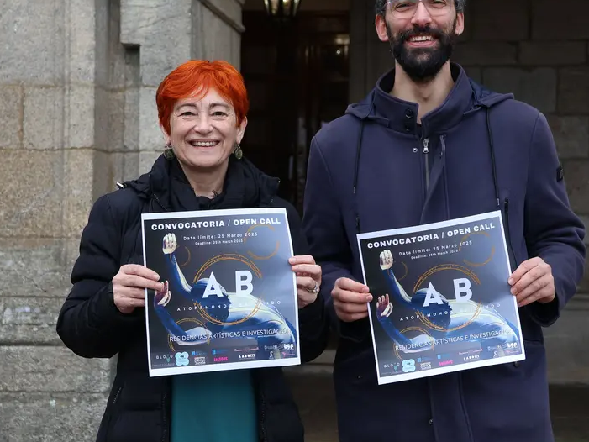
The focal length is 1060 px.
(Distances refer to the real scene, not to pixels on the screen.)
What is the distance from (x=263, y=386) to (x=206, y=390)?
0.14 meters

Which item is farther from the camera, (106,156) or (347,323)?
(106,156)

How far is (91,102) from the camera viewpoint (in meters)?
4.82

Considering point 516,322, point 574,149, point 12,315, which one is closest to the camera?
point 516,322

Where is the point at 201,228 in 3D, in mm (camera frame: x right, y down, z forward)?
(-221, 19, 2523)

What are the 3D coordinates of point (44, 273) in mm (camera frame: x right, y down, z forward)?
(-1125, 237, 4835)

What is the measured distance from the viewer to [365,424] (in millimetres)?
2620

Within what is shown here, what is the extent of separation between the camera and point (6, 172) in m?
4.89

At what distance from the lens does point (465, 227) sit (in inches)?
97.5

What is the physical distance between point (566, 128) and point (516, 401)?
5686mm

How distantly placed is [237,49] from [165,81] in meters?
2.95

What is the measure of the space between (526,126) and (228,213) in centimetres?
77

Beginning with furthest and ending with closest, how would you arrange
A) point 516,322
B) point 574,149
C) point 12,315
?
point 574,149, point 12,315, point 516,322

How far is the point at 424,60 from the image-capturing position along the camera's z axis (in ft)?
8.38

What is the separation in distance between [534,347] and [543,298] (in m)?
0.16

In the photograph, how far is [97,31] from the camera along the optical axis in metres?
4.85

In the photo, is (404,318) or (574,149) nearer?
(404,318)

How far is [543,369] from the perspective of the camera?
2.65 m

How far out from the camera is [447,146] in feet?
8.54

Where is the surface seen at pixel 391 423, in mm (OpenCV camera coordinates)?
(238, 497, 2584)

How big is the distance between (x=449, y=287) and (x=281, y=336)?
42 cm

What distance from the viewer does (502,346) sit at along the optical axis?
8.07ft
